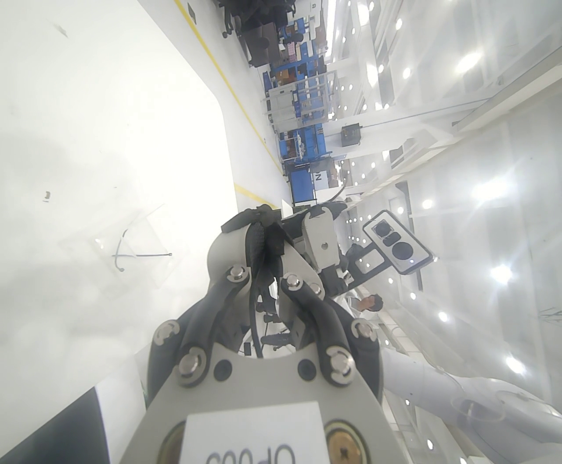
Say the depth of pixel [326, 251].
~14.2 cm

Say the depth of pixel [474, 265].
~394.5 cm

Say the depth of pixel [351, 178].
~703.6 cm

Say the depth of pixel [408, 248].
~19.4 cm

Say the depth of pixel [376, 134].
~494.4 cm

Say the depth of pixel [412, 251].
~19.2 cm

